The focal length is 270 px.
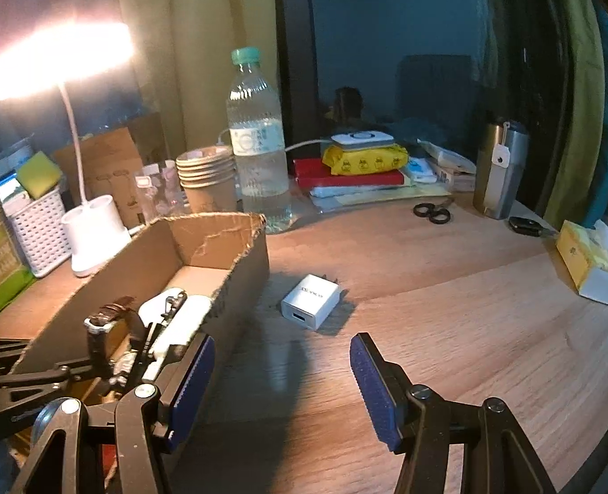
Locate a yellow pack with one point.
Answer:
(364, 159)

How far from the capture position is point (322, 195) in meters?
0.43

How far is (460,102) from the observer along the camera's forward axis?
0.67m

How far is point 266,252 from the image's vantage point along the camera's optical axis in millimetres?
253

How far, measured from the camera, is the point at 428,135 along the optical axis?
26.77 inches

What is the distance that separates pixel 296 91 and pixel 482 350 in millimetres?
550

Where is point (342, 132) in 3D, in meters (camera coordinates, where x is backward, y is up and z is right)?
(-0.598, 0.267, 0.092)

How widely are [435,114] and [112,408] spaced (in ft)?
2.81

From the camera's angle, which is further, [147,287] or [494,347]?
[147,287]

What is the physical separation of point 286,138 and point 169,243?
398 mm

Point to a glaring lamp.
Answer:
(60, 59)

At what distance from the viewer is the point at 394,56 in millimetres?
527

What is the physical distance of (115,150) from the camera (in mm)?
308

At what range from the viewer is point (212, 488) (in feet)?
0.36

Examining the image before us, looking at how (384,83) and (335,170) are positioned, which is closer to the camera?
(335,170)

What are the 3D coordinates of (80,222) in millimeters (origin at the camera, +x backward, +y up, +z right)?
(-290, 41, -311)

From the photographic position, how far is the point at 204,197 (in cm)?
31.1

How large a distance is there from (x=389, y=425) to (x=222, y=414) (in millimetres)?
137

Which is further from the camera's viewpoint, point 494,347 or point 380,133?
point 380,133
